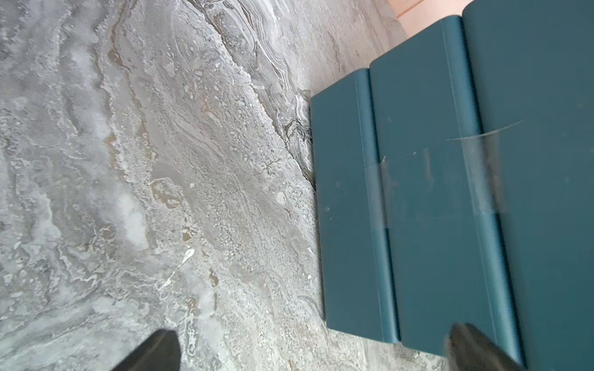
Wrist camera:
From the viewpoint, the spot at pixel (300,81) is farther than the spot at pixel (47,62) by approximately 123 millimetres.
Between the spot at pixel (578,86) and the spot at pixel (38,185), the lens is nearest to the spot at pixel (578,86).
The spot at pixel (52,1) is at a depth of 178 millimetres.
Between the spot at pixel (543,345) and the spot at pixel (291,90), the one that comes first in depth is the spot at pixel (543,345).
The spot at pixel (300,81) lies at a distance from the spot at pixel (578,86) of about 217 millimetres.
